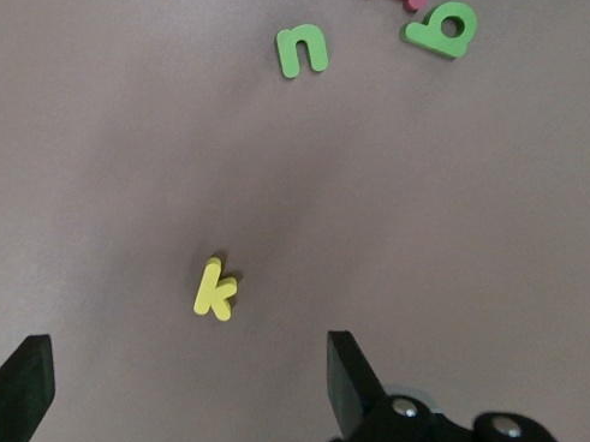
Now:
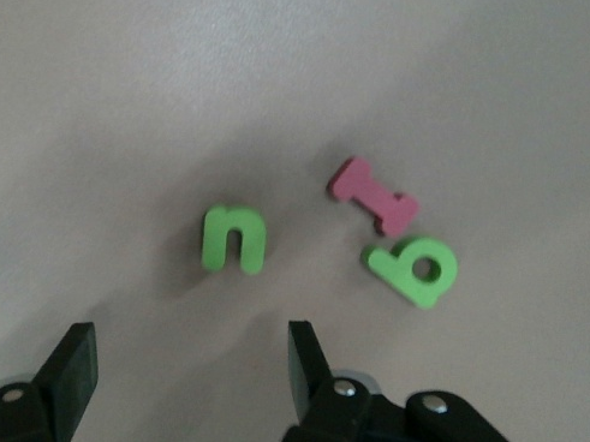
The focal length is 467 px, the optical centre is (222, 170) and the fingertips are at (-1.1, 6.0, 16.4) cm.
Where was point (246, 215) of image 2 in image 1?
[306, 27]
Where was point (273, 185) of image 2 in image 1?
out of view
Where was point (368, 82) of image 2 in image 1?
out of view
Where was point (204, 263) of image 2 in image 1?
[285, 73]
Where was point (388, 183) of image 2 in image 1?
out of view
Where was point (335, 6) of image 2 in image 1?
out of view
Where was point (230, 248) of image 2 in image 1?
[301, 56]
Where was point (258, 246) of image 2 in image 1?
[321, 48]
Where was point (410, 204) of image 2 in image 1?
out of view
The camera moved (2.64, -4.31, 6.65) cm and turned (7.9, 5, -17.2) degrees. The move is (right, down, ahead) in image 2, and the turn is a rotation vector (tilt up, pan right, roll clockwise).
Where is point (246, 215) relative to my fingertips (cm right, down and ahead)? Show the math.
Match in image 1: (306, 27)
Lens distortion: small
Corrected for the turn = (306, 27) rotated by (-7.9, -5, 17.2) degrees = (291, 119)
Parallax in y = 119 - 215 = -96 px
Pixels from centre = 119 - 170 = -51 px
Depth = (focal length * move down - pixels from centre * move ahead) / parallax = (467 * (-4.31) - (-51) * 6.65) / (-96) = (-2012.77 - (-339.15)) / (-96) = -1673.62 / (-96) = 17.4 cm
Right of the camera = (x - centre x) * depth / focal length = (246 - 222) * 17.4 / 467 = 0.9 cm
Down from the camera = (y - centre y) * depth / focal length = (215 - 170) * 17.4 / 467 = 1.7 cm
Offset = (right, down, depth) - fingertips = (0.9, 1.7, 17.4) - (-1.1, 6.0, 16.4) = (2.0, -4.3, 1.0) cm
Would closing now pinch that exact spot? no
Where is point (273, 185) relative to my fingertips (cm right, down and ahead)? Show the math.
Match in image 1: out of view, so can't triangulate
Depth ~ 17.8 cm
Right of the camera = (x - centre x) * depth / focal length = (273 - 222) * 17.8 / 467 = 1.9 cm
Down from the camera = (y - centre y) * depth / focal length = (185 - 170) * 17.8 / 467 = 0.6 cm
Offset = (right, down, depth) - fingertips = (1.9, 0.6, 17.8) - (-1.1, 6.0, 16.4) = (3.0, -5.4, 1.4) cm
Would closing now pinch that exact spot? no
